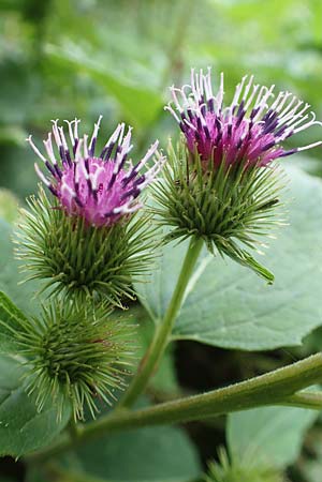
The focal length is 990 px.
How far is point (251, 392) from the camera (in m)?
0.164
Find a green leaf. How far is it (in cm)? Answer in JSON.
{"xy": [268, 434], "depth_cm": 23.8}
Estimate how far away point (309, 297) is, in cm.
19.0
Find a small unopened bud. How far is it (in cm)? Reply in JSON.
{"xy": [75, 356], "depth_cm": 16.1}
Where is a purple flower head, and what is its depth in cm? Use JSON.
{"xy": [94, 172], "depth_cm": 15.9}
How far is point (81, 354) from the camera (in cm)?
16.1
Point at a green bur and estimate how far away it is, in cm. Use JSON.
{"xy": [219, 205], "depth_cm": 16.4}
